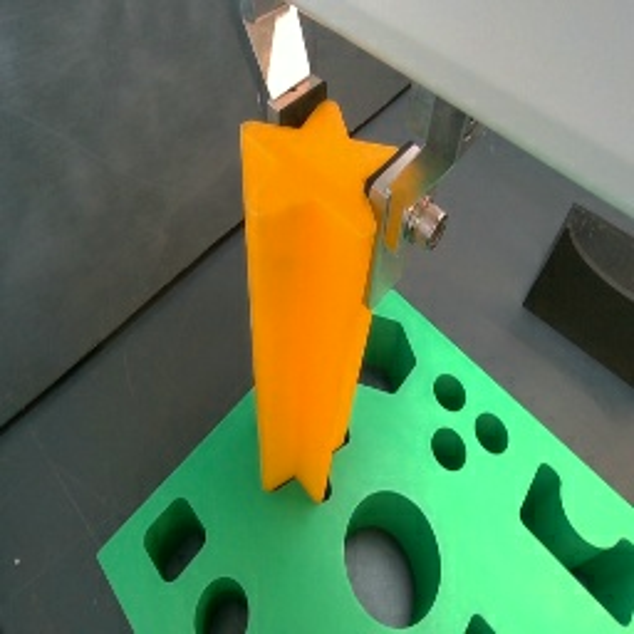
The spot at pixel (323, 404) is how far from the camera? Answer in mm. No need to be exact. The range from the camera to the spot at pixel (323, 404) is 162 millimeters.
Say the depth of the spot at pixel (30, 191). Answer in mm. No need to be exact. The spot at pixel (30, 191) is at a depth of 282 millimeters.
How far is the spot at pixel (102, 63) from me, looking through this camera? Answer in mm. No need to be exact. From where the picture was taken, the spot at pixel (102, 63) is about 309 millimeters away.
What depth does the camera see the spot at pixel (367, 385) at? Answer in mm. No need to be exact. The spot at pixel (367, 385) is at a depth of 314 millimeters.
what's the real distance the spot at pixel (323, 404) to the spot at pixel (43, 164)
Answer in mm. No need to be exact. As the crow flies, the spot at pixel (323, 404) to the spot at pixel (43, 164) is 265 millimeters.
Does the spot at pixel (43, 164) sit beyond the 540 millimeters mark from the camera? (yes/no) no
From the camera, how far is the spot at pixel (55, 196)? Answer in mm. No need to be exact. Looking through the camera, the spot at pixel (55, 196) is about 292 millimeters away.
